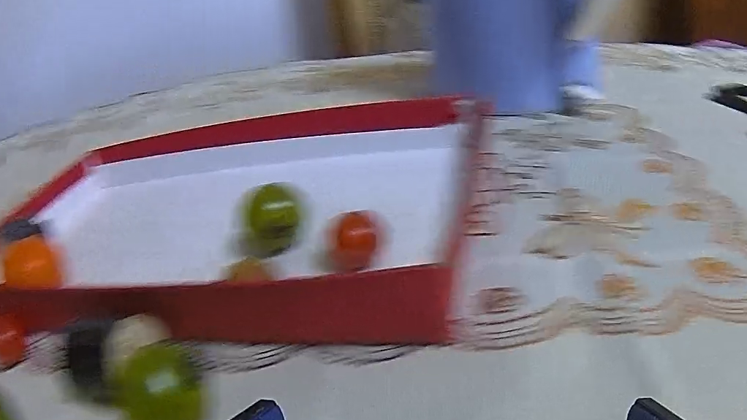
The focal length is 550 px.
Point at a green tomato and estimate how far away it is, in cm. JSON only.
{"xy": [160, 386], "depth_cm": 15.9}
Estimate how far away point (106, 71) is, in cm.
87.7
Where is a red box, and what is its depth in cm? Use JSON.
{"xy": [403, 155], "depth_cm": 34.5}
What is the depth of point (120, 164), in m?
0.372
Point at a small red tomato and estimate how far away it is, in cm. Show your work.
Pixel: (354, 241)
Edges: (328, 241), (378, 241)
Span in the image = 378 - 328 = 50 px
True span ≈ 2.3 cm
Distance from the camera = focal length * true span / span in the image = 550 * 2.3 / 50 = 25.3 cm
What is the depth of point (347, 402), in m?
0.182
